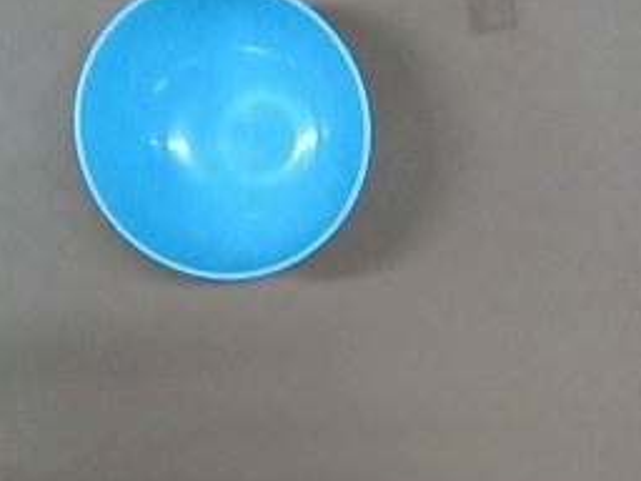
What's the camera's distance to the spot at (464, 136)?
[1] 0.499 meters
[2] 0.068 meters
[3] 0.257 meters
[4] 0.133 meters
1

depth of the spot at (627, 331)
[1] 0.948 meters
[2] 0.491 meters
2

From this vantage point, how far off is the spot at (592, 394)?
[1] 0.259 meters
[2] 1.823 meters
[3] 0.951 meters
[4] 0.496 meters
4

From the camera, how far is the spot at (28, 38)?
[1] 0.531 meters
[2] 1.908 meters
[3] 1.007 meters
1

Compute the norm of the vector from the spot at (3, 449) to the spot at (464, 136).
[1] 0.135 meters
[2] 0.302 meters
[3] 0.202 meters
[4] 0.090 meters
2

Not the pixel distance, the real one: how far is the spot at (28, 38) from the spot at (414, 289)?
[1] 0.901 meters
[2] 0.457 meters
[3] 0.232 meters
3

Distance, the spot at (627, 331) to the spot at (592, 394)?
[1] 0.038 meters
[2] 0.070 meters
1

